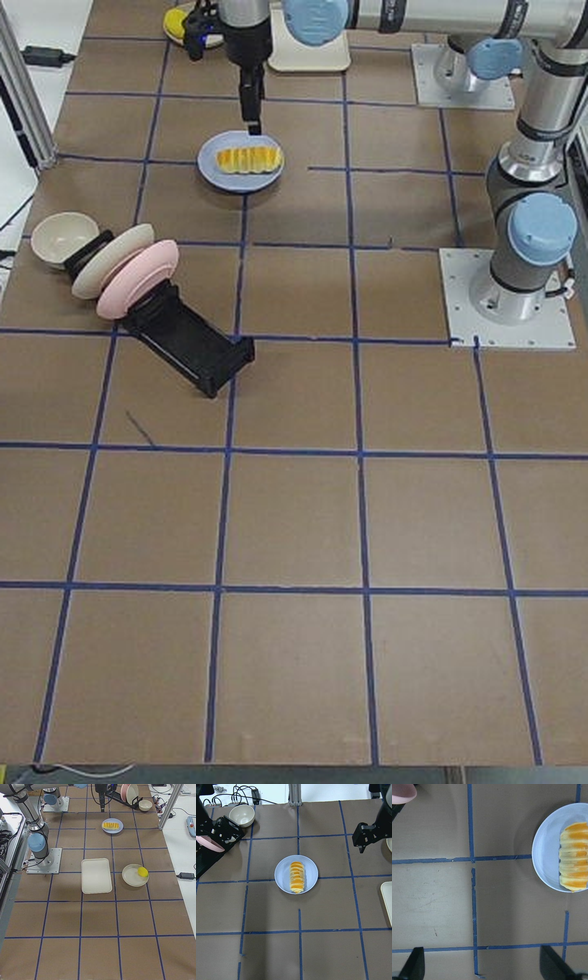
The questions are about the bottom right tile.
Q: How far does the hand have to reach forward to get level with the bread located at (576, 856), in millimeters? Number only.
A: 260
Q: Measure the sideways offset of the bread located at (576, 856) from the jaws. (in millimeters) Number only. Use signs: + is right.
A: 223
